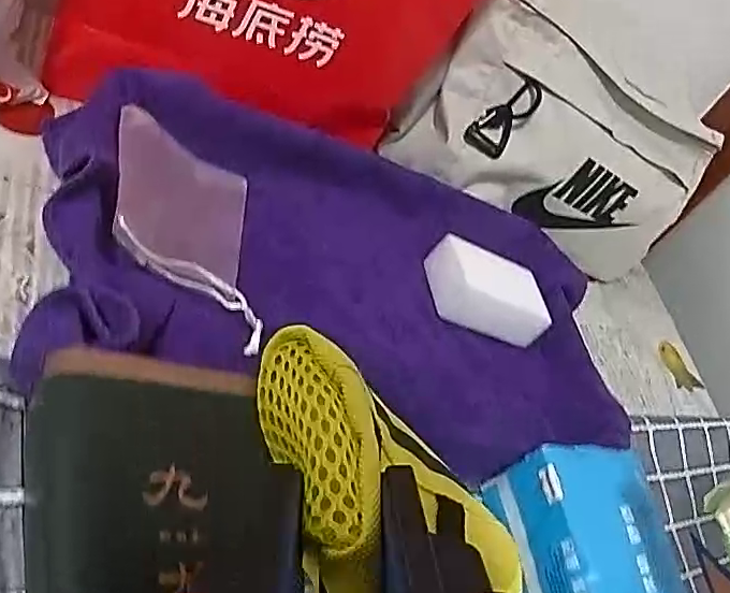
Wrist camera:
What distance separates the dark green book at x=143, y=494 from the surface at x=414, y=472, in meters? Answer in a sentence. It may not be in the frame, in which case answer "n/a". The distance separating the dark green book at x=143, y=494 and the surface at x=414, y=472 is roughly 0.101 m.
